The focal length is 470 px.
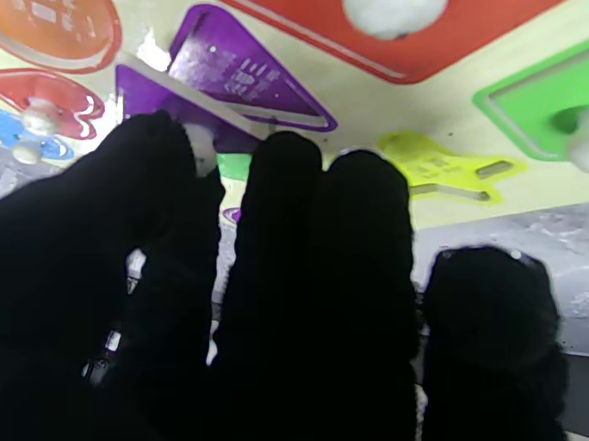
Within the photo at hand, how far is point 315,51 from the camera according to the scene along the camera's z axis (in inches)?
3.92

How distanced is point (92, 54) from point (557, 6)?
0.328ft

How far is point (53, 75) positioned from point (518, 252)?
19.7 centimetres

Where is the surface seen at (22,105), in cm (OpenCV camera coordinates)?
(-9.7, -4.2, 15.3)

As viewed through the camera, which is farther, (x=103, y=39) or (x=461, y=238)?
(x=461, y=238)

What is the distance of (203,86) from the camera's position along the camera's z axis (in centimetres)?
12.0

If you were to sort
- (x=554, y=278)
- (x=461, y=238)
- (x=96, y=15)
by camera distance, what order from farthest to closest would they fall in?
(x=554, y=278) > (x=461, y=238) > (x=96, y=15)

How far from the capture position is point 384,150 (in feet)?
0.452

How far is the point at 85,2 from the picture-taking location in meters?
0.095

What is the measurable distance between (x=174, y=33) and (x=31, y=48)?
0.048 metres

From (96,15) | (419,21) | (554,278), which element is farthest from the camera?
(554,278)

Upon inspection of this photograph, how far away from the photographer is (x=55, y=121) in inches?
5.91

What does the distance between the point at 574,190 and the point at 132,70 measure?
0.402 feet

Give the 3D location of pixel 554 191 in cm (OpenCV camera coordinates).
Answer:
(7.0, -0.8, 14.4)

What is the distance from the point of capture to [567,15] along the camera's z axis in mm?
82

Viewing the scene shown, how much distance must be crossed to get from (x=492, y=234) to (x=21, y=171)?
0.826 ft

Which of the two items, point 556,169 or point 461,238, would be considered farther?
point 461,238

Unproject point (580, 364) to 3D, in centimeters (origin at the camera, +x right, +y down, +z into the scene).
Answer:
(23.8, 12.2, 45.7)

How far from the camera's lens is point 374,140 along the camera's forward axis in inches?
5.24

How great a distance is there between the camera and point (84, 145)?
17.9 centimetres

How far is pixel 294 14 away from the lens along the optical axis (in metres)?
0.090

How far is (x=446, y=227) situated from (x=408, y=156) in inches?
3.11

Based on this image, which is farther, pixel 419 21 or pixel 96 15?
pixel 96 15
